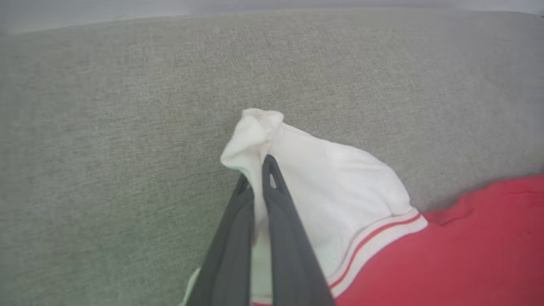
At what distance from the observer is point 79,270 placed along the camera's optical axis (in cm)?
11.3

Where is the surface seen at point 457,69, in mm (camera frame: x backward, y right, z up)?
(-217, 199, 80)

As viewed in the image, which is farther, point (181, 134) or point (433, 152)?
point (433, 152)

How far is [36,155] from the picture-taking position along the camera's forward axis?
11.9 cm

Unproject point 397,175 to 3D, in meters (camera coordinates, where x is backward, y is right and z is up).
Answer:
(-0.168, 0.102, -0.025)

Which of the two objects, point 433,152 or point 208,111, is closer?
point 208,111

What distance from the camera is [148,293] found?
0.387 feet

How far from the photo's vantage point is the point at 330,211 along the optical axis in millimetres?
140

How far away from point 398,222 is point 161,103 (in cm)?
18.7

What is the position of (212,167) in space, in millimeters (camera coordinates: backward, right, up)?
(-139, -38, -15)

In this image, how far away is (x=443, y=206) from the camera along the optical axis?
0.573 ft

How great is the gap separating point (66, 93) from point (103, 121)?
3.1 cm

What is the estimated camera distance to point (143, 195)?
0.418 feet

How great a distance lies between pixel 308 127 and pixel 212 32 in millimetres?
105

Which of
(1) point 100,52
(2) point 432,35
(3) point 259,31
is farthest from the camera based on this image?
(2) point 432,35

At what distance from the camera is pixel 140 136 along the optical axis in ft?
0.440

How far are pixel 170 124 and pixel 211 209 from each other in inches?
2.45

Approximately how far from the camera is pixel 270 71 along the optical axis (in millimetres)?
165

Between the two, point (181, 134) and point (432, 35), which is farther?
point (432, 35)

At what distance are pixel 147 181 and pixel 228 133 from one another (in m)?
0.059

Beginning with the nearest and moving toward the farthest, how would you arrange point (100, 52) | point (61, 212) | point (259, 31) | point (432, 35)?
1. point (61, 212)
2. point (100, 52)
3. point (259, 31)
4. point (432, 35)

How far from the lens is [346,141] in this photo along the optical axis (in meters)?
0.164

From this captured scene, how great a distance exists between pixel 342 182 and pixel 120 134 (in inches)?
5.90
